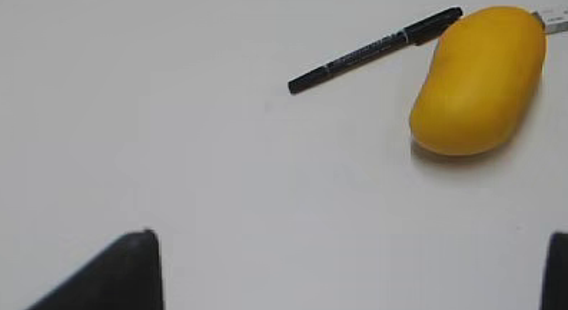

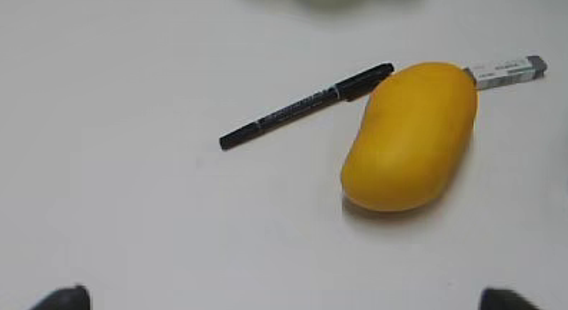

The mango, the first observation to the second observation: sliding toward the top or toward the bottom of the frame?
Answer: Toward the bottom.
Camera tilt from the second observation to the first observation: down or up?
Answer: Down.
